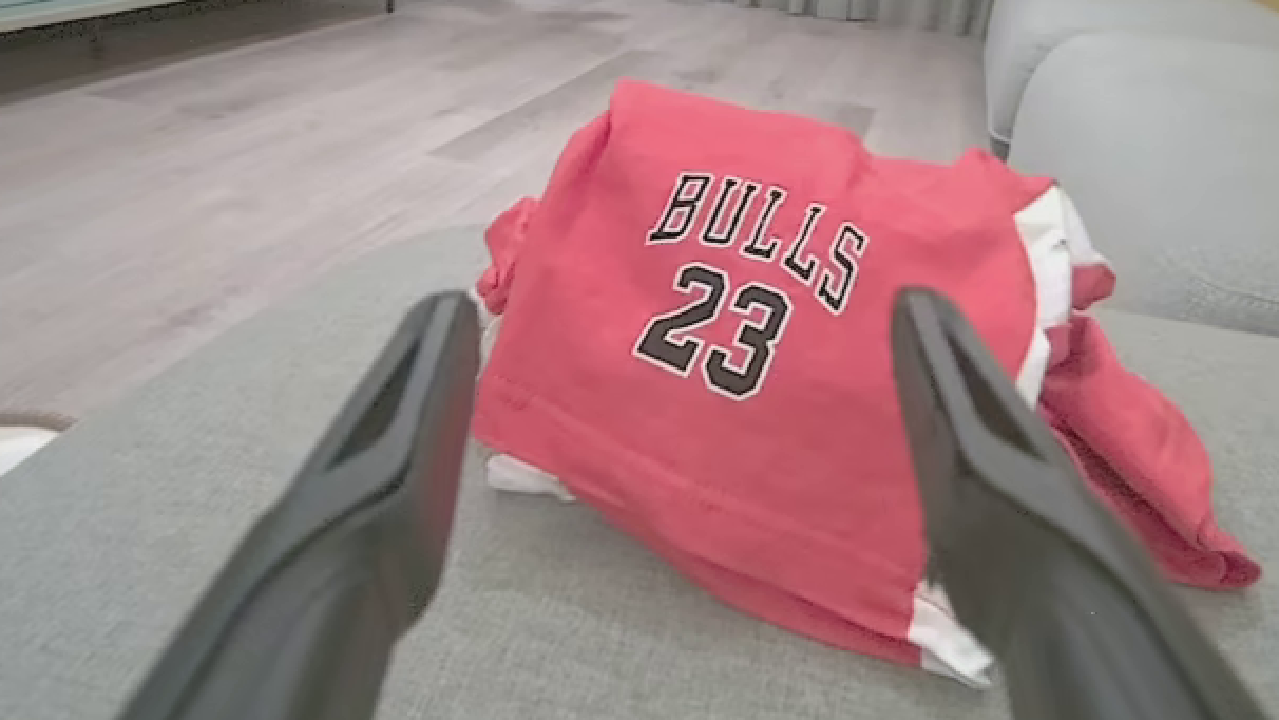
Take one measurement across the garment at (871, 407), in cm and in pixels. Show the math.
Real span: about 14.1 cm
Opposite edges: (812, 637), (934, 164)
Span in pixels = sqrt((934 - 812)^2 + (637 - 164)^2) = 488 px
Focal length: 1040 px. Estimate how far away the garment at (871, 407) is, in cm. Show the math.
Depth = focal length * real span / span in pixels = 1040 * 14.1 / 488 = 30.0 cm
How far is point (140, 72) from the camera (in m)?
2.148
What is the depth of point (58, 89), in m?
1.980
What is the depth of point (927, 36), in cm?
338.2
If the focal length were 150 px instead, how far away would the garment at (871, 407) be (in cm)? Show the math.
Depth = focal length * real span / span in pixels = 150 * 14.1 / 488 = 4.3 cm
